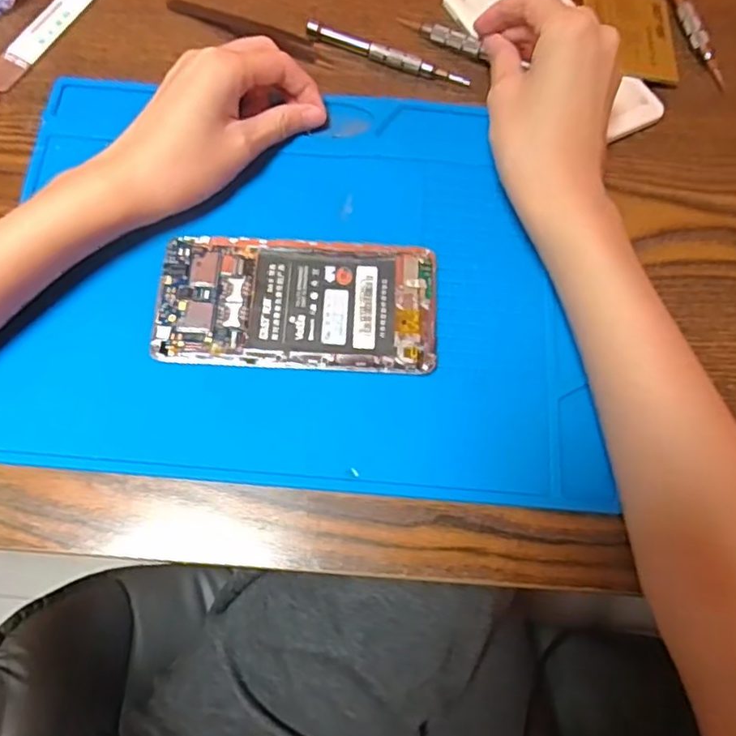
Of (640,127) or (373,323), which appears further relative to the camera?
(640,127)

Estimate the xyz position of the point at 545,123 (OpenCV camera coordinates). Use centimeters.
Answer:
(8.7, -11.9, 30.4)

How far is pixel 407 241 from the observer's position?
1.106ft

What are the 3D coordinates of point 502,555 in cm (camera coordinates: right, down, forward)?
(6.1, 8.6, 28.9)

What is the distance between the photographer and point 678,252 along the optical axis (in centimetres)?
34.4

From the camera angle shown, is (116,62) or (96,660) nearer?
(116,62)

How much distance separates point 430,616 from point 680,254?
0.262 m

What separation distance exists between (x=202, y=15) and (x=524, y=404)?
0.315m

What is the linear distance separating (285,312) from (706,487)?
0.202m

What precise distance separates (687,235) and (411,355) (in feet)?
0.565

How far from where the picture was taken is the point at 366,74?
375 millimetres

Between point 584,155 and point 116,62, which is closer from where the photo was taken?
point 584,155

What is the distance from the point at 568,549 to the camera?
29.0 cm

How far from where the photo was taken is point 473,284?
33.1 cm

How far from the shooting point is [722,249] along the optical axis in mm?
345

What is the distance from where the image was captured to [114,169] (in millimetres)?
293

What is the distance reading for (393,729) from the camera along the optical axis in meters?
0.413

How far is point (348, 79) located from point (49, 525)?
0.297 metres

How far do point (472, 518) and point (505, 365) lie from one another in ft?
0.259

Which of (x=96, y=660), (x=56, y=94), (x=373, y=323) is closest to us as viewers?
(x=373, y=323)

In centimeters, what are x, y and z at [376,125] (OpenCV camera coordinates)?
(0.5, -14.1, 35.7)

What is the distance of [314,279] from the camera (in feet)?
1.058

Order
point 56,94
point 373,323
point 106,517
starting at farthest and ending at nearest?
point 56,94
point 373,323
point 106,517
